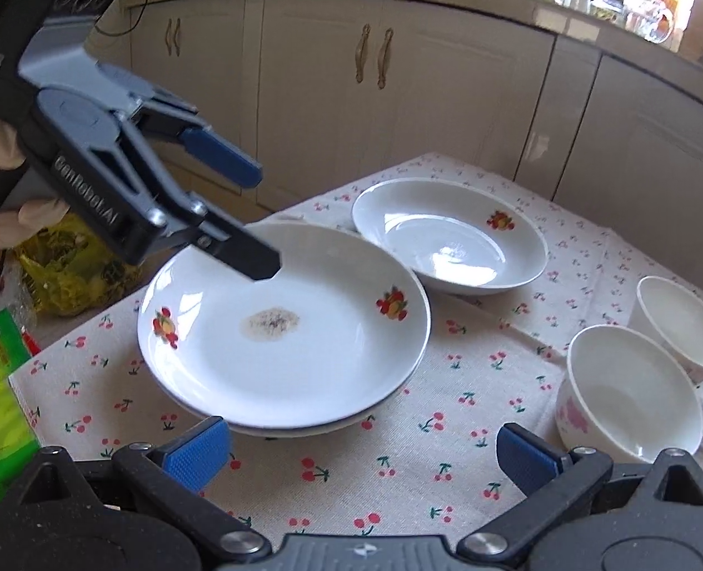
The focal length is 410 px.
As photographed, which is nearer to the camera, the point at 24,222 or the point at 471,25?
the point at 24,222

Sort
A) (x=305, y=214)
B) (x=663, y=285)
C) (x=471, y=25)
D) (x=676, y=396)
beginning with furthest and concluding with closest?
(x=471, y=25) → (x=305, y=214) → (x=663, y=285) → (x=676, y=396)

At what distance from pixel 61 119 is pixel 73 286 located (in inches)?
41.31

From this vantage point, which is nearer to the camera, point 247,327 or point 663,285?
point 247,327

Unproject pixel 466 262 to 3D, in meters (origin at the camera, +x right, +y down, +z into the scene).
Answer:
(0.103, -0.022, 0.364)

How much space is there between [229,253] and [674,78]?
701mm

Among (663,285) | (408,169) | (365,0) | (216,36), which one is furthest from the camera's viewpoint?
(216,36)

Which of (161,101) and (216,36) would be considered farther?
(216,36)

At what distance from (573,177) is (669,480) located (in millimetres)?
747

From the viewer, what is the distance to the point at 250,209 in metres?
1.328

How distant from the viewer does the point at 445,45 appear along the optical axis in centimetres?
70.9

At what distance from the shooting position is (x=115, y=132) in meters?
0.137

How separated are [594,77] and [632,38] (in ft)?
0.385

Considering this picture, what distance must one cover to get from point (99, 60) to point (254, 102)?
0.857 metres

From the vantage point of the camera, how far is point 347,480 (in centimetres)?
20.0

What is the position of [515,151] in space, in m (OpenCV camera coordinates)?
(0.313, -0.266, 0.731)

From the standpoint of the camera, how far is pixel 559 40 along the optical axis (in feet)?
1.868

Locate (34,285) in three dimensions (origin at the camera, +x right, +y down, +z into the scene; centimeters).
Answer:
(-87.1, -2.6, 89.5)

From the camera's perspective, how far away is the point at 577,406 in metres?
0.193

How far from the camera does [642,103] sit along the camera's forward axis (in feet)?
1.737

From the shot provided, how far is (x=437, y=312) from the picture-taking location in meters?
0.313

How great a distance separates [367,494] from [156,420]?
5.06 inches

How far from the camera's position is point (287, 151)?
111.0cm
